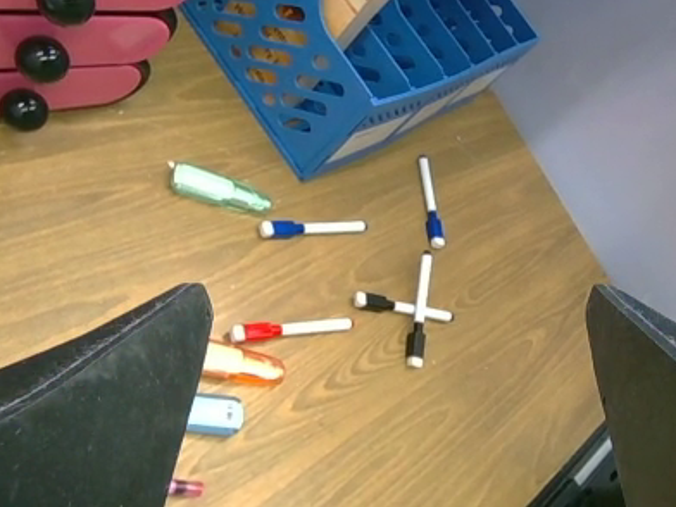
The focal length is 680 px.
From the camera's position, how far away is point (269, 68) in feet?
1.989

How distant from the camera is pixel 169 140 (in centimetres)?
58.2

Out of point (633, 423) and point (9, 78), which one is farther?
point (9, 78)

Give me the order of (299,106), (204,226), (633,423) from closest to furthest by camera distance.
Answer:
(633,423), (204,226), (299,106)

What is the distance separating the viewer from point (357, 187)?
2.203ft

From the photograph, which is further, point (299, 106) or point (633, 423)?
point (299, 106)

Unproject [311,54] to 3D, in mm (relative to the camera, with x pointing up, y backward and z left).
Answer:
(167, -566, 22)

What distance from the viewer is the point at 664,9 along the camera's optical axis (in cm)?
73.0

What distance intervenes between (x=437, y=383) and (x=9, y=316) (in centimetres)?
34.8

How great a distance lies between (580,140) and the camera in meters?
0.859

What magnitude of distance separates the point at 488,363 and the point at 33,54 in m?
0.469

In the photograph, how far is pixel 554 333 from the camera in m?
0.737

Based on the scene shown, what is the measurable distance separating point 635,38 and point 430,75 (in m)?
0.318

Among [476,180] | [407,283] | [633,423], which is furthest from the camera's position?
[476,180]

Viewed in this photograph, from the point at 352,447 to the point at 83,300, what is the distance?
230mm

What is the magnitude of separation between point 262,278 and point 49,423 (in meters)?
0.479

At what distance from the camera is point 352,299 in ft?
2.002

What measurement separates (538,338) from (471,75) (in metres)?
0.291

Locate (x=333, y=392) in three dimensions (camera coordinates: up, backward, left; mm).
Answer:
(-112, -561, 2)

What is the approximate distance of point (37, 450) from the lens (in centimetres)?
9.1

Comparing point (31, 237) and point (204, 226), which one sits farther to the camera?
point (204, 226)

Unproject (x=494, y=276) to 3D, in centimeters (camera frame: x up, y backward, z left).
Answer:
(-2.5, -72.3, -17.0)

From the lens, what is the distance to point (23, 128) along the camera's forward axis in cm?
48.7
